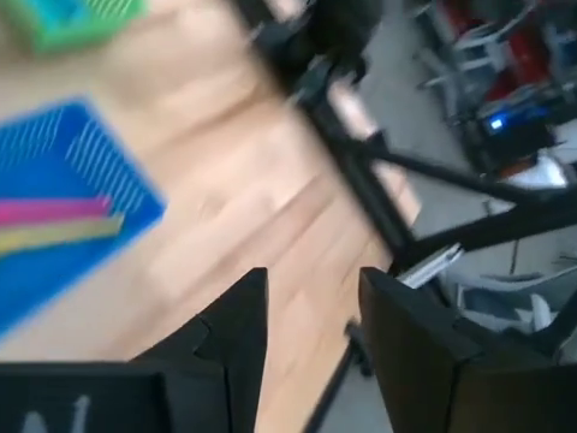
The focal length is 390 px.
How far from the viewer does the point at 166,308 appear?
1.163ft

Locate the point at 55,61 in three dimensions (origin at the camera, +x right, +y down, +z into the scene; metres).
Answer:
(-0.217, -0.144, 0.356)

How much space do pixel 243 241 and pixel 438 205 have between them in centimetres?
270.0

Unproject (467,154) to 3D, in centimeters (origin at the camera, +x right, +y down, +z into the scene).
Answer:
(172.6, -59.9, 379.5)

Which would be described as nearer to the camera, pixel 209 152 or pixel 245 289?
pixel 245 289

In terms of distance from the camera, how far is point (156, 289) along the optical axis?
1.162 ft

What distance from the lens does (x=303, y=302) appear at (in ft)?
1.573

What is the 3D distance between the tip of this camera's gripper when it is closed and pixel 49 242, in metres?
0.269

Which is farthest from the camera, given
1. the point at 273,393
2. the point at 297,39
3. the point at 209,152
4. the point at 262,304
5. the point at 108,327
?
the point at 297,39

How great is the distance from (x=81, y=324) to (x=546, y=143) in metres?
4.112

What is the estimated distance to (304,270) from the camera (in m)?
0.500

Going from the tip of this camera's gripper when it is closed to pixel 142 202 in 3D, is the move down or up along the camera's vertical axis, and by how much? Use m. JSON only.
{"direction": "up", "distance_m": 0.032}

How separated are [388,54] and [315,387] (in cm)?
327.2

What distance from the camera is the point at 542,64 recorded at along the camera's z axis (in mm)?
3466

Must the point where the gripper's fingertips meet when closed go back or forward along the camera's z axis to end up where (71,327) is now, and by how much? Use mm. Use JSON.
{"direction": "forward", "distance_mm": 186}

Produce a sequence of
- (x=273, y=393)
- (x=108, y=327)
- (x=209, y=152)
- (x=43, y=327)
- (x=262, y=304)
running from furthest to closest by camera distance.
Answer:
(x=209, y=152) → (x=273, y=393) → (x=108, y=327) → (x=43, y=327) → (x=262, y=304)

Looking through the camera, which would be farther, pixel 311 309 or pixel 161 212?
pixel 311 309

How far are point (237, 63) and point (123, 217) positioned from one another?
300 millimetres

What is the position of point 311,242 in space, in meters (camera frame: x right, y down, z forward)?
(0.031, 0.035, 0.527)

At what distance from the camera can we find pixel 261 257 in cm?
45.5

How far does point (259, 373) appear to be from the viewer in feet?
0.291

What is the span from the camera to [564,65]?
3.435m

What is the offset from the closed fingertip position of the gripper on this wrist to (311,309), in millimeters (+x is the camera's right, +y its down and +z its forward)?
(21, 96, 376)

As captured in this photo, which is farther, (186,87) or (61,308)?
(186,87)

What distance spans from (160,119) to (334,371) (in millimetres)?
358

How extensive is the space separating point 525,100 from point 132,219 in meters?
4.065

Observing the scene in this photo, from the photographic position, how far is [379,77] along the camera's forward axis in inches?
116.47
